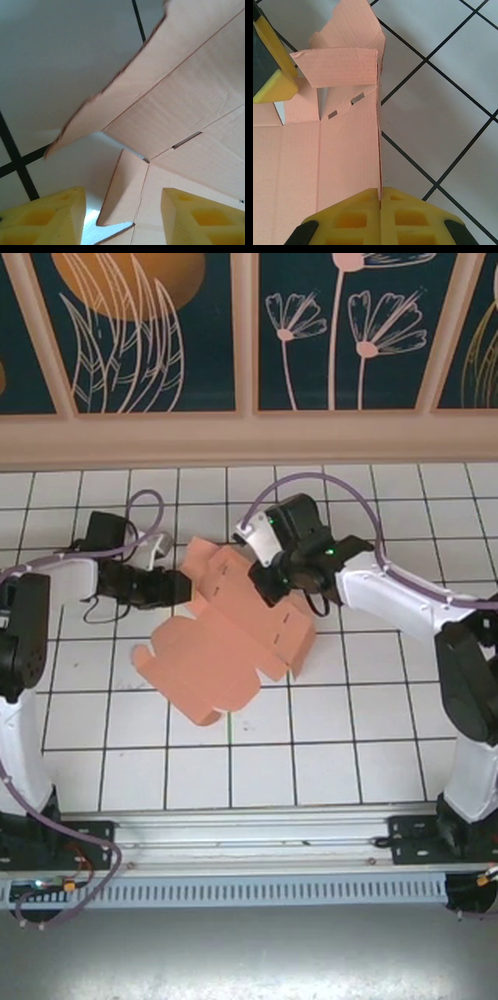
(1) At what distance from the camera does the spot at pixel (84, 160) appear?
Solution: 10.5 cm
(2) How far back from the lens is the spot at pixel (117, 14)?
Solution: 12.3 cm
(3) Which would the camera see as farther away: the spot at pixel (133, 14) or the spot at pixel (26, 204)?
Solution: The spot at pixel (133, 14)
(4) In this picture, how far from the camera is the spot at pixel (67, 96)?
Solution: 10.0 cm
(5) how far away is the spot at pixel (76, 221) from the camera in this shot
Solution: 7.8 cm
(6) I want to know how far the spot at pixel (104, 149) is from the camera.
Solution: 11.3 cm
